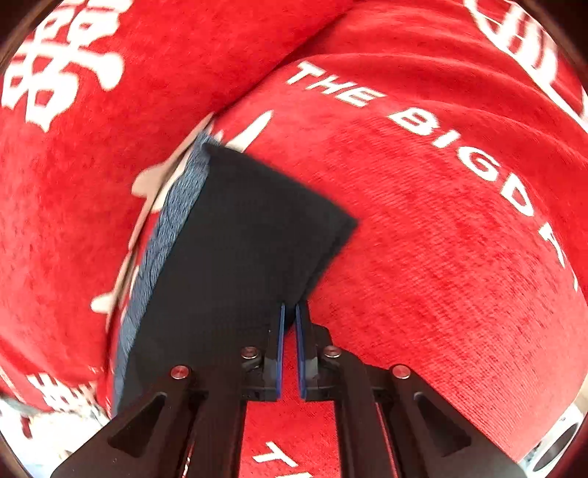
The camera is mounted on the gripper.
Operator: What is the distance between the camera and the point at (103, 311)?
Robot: 25.9cm
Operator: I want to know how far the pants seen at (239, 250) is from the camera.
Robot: 14.5cm
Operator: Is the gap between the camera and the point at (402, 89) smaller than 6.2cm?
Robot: no
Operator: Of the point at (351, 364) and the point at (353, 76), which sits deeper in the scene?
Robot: the point at (353, 76)
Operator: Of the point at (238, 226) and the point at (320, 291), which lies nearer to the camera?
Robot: the point at (320, 291)
